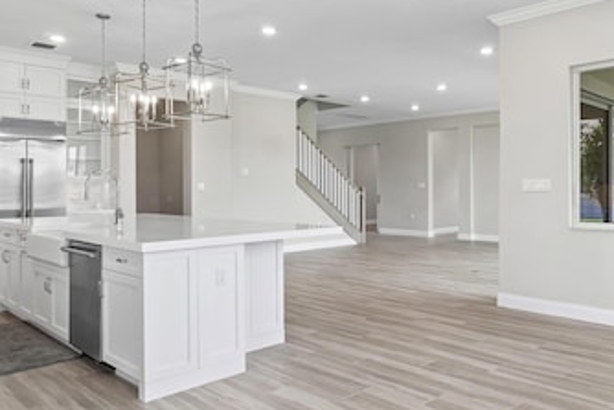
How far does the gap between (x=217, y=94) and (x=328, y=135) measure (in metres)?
5.84

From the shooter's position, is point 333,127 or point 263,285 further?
point 333,127

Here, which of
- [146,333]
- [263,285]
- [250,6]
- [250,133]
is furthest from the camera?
[250,133]

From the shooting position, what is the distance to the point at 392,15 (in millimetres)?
5356

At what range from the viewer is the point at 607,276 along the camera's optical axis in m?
4.43

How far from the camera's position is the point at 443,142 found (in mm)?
12857

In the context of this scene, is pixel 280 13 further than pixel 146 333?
Yes

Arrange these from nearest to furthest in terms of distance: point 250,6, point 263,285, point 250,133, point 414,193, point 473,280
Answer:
1. point 263,285
2. point 250,6
3. point 473,280
4. point 250,133
5. point 414,193

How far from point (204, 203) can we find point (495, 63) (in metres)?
4.87

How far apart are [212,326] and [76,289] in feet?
3.79

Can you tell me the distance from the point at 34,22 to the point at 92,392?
417 centimetres

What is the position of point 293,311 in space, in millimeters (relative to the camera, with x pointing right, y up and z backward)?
(-104, -1021, -5381)

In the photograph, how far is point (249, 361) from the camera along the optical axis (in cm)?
391

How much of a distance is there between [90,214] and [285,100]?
4.81 meters

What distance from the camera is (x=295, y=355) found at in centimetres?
401

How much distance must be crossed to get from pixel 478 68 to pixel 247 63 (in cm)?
329

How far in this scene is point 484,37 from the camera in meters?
6.01

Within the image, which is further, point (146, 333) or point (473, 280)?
point (473, 280)

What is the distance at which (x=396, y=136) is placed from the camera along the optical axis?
1306 cm

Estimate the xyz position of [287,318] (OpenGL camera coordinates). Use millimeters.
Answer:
(-148, -1032, -5095)

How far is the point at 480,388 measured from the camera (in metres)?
3.20

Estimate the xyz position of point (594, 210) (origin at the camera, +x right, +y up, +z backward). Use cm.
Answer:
(260, -5, -465)

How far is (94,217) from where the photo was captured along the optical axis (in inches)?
219
